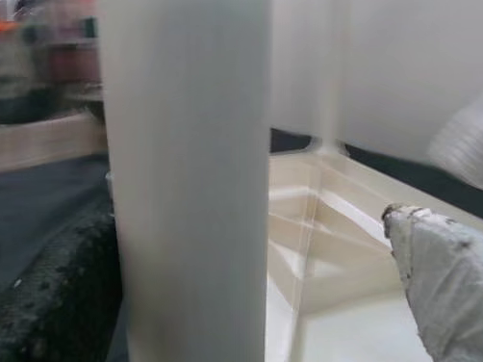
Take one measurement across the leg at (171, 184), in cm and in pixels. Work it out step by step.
Real size ≈ 3.1 cm
Opposite edges: (114, 184), (267, 184)
Apparent size = 267 − 114 = 153 px
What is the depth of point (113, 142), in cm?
7.7
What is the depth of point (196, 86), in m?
0.069
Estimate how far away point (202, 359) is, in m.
0.083
